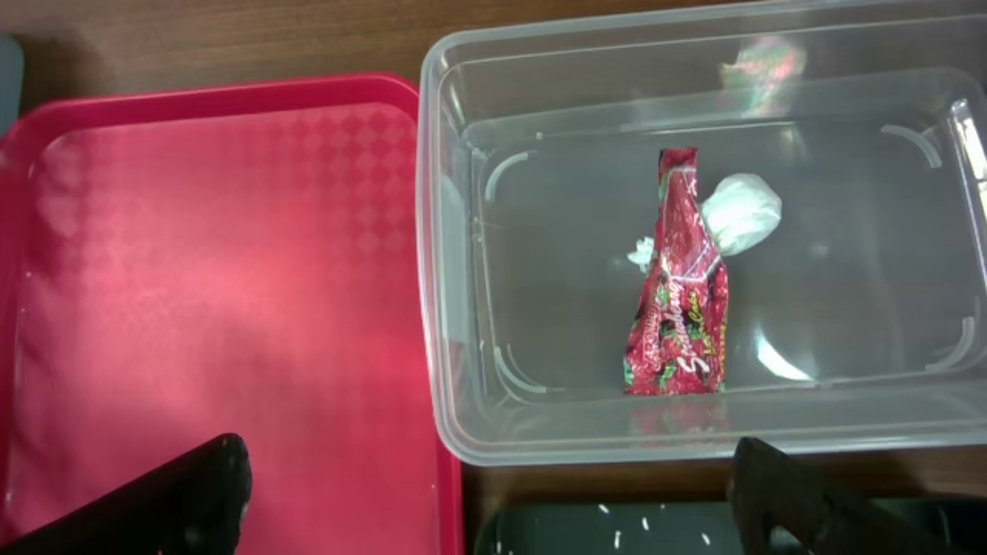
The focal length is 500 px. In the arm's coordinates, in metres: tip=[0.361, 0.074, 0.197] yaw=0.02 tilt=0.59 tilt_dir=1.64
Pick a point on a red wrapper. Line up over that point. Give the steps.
Red wrapper: pixel (676, 349)
Going straight down, the gripper lands at: (501, 390)
Gap right in the image ~ 0.094 m
Gap up in the image ~ 0.023 m
Image right, in the arm's axes = (cos(yaw), sin(yaw)) = (cos(0.02), sin(0.02)) = (1.000, 0.020)
Image up, in the arm's axes = (-sin(yaw), cos(yaw)) = (-0.020, 1.000)
Move = gap right * image right + gap up * image up = 0.094 * (1.000, 0.020) + 0.023 * (-0.020, 1.000) = (0.094, 0.025) m
Goal = tip + move = (0.361, 0.074) + (0.094, 0.025) = (0.455, 0.099) m
Distance to move = sqrt(0.094**2 + 0.025**2) = 0.097 m
Already lined up (within 0.02 m)? 0.097 >= 0.02, so no
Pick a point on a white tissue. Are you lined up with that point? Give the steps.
White tissue: pixel (742, 208)
Going straight down, the gripper lands at: (501, 390)
Gap right in the image ~ 0.130 m
Gap up in the image ~ 0.097 m
Image right, in the arm's axes = (cos(yaw), sin(yaw)) = (cos(0.02), sin(0.02)) = (1.000, 0.020)
Image up, in the arm's axes = (-sin(yaw), cos(yaw)) = (-0.020, 1.000)
Move = gap right * image right + gap up * image up = 0.130 * (1.000, 0.020) + 0.097 * (-0.020, 1.000) = (0.128, 0.100) m
Goal = tip + move = (0.361, 0.074) + (0.128, 0.100) = (0.489, 0.174) m
Distance to move = sqrt(0.128**2 + 0.100**2) = 0.162 m
Lined up (within 0.02 m)? 0.162 >= 0.02, so no
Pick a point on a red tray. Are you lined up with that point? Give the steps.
Red tray: pixel (210, 313)
Going straight down, the gripper lands at: (501, 390)
Gap right in the image ~ -0.183 m
Gap up in the image ~ 0.045 m
Image right, in the arm's axes = (cos(yaw), sin(yaw)) = (cos(0.02), sin(0.02)) = (1.000, 0.020)
Image up, in the arm's axes = (-sin(yaw), cos(yaw)) = (-0.020, 1.000)
Move = gap right * image right + gap up * image up = -0.183 * (1.000, 0.020) + 0.045 * (-0.020, 1.000) = (-0.184, 0.041) m
Goal = tip + move = (0.361, 0.074) + (-0.184, 0.041) = (0.177, 0.115) m
Distance to move = sqrt((-0.184)**2 + 0.041**2) = 0.189 m
Lined up (within 0.02 m)? 0.189 >= 0.02, so no
